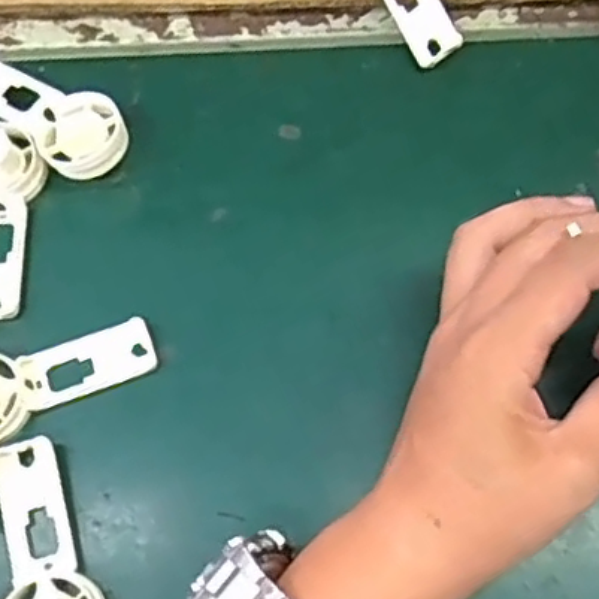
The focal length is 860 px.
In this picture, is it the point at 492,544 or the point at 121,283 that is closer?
the point at 492,544

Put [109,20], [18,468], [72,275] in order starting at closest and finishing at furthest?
1. [18,468]
2. [72,275]
3. [109,20]

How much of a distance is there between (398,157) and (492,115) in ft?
0.17

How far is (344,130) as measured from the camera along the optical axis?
427 mm

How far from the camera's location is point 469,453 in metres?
0.29

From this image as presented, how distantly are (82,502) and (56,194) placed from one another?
0.480 feet

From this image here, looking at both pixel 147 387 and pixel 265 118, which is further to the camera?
pixel 265 118

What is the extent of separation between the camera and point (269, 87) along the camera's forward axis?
1.442 ft

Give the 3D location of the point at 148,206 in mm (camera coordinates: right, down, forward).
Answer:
(-71, -44, 418)

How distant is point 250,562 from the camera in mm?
310

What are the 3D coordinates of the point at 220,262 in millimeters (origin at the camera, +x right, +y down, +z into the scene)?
(-36, -17, 403)

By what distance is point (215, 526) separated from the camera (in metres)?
0.36

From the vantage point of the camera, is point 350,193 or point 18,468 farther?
point 350,193

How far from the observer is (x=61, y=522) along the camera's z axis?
36.8 cm

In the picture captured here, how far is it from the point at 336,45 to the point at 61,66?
0.460 feet

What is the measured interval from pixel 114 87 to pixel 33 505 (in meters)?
0.21

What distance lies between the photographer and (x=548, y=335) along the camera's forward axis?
0.923 feet

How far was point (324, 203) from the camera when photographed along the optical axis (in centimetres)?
41.3

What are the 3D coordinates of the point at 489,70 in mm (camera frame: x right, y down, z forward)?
(96, -115, 429)

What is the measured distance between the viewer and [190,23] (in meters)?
0.46

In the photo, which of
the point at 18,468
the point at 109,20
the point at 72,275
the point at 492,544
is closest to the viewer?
the point at 492,544

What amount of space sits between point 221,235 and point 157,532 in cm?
13.6

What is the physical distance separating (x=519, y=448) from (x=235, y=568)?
110 millimetres
